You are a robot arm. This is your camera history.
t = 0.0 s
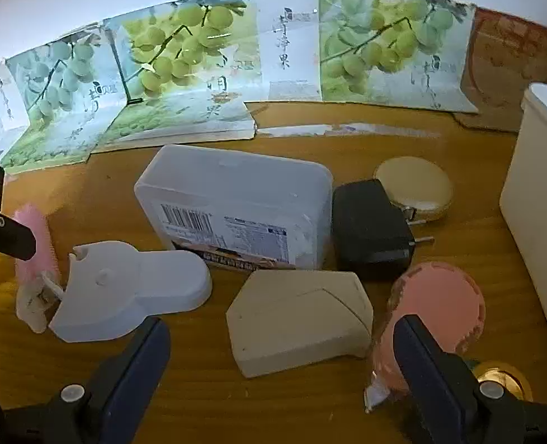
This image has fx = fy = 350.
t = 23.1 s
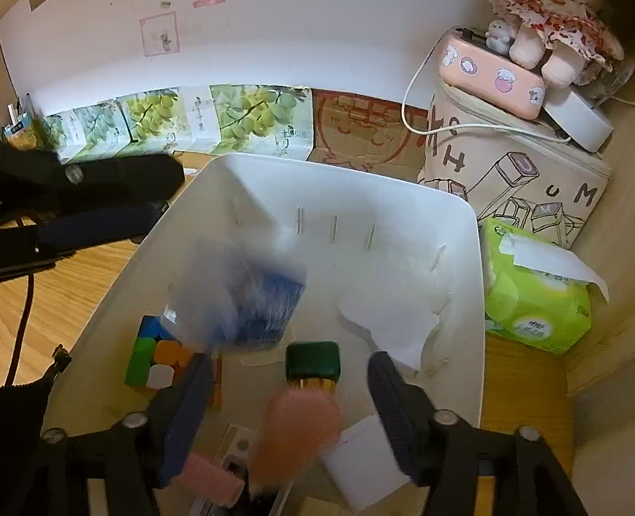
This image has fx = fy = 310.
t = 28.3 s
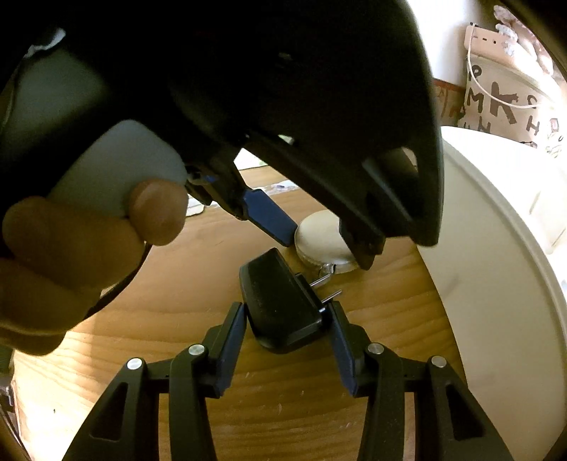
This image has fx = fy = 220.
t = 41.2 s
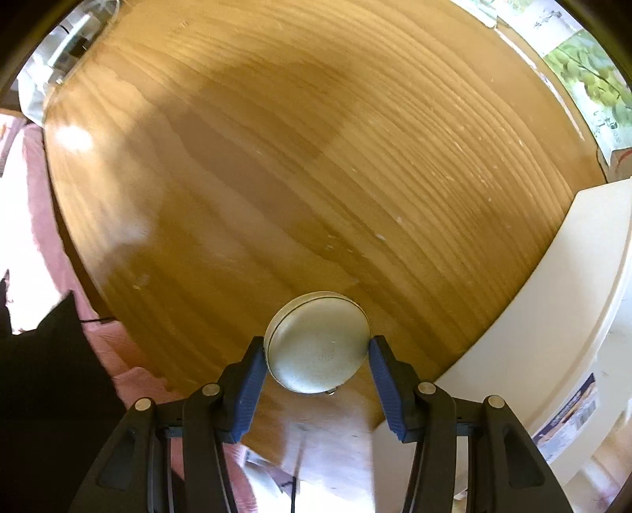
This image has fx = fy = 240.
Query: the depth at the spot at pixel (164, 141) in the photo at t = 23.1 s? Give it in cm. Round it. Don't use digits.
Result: Forty-six centimetres
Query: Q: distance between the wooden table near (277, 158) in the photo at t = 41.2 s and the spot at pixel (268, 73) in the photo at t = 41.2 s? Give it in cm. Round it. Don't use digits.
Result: Seven centimetres
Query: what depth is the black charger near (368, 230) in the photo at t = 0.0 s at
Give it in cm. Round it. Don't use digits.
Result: Sixteen centimetres
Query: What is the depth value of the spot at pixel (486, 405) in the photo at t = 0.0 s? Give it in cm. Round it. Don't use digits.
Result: Six centimetres
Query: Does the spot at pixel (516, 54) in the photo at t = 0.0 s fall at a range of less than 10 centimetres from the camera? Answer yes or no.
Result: No
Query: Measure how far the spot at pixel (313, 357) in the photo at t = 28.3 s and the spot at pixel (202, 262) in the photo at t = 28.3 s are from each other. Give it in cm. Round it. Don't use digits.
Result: Ten centimetres
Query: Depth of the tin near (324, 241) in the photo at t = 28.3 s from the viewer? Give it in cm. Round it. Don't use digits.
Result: Thirteen centimetres
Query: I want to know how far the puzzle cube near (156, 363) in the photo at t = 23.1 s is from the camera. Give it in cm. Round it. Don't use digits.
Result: Seventeen centimetres
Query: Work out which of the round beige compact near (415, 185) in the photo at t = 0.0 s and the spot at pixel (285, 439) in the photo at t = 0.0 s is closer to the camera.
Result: The spot at pixel (285, 439) in the photo at t = 0.0 s
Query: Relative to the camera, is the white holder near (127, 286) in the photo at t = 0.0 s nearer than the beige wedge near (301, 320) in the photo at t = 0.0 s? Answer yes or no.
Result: No
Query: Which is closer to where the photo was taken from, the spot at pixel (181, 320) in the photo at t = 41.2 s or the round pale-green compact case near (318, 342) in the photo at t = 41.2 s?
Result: The round pale-green compact case near (318, 342) in the photo at t = 41.2 s
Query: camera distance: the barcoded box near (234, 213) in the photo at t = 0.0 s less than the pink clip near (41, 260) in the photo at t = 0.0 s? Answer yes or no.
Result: Yes
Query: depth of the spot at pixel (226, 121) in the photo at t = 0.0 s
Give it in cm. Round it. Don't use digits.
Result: Twenty-eight centimetres
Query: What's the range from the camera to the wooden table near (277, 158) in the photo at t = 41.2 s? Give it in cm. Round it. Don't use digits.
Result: Thirteen centimetres
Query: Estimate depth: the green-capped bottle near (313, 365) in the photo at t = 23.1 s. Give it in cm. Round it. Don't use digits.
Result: Nineteen centimetres
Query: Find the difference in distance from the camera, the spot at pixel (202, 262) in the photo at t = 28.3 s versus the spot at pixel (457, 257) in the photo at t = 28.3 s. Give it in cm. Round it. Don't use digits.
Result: Six centimetres
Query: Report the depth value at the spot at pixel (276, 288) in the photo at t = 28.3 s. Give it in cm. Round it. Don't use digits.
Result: Eleven centimetres
